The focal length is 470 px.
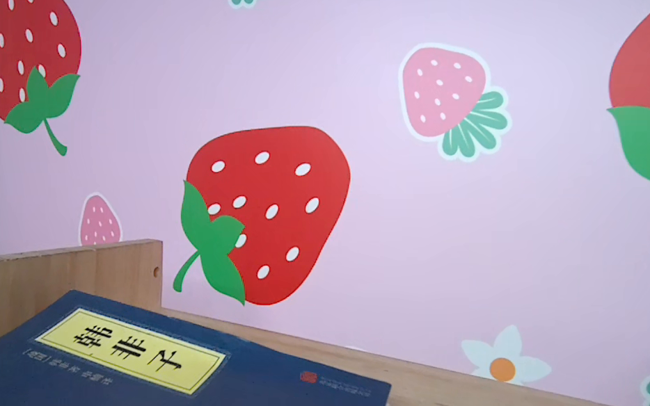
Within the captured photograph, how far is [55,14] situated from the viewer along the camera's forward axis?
54.8cm

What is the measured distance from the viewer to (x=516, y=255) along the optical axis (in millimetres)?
388

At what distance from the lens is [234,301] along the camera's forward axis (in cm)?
47.1

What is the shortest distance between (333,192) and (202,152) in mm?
147

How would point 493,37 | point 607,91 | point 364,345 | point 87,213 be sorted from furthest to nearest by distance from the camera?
point 87,213 > point 364,345 > point 493,37 > point 607,91

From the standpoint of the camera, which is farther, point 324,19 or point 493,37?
point 324,19

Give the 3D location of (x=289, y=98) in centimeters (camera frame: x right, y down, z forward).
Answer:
(-3.7, -8.9, 45.6)

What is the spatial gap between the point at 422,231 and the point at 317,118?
13.5cm

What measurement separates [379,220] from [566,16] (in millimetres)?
190

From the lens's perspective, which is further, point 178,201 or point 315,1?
point 178,201

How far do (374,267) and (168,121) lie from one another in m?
0.262

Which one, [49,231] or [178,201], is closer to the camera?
[178,201]

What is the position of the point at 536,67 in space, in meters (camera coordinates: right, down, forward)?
(0.152, -0.090, 0.389)

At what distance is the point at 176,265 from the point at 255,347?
12.10 inches

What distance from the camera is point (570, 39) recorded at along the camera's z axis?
1.254 ft

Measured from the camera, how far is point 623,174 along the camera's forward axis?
0.368 metres

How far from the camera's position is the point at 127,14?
0.517 metres

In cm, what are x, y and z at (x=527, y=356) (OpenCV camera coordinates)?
(15.7, 11.6, 38.3)

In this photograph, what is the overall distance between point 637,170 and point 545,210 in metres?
0.060

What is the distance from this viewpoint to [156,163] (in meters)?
0.503

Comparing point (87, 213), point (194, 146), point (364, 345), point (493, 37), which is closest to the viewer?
point (493, 37)

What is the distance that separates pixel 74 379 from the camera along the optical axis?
178 mm

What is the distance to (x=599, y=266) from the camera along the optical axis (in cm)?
37.0
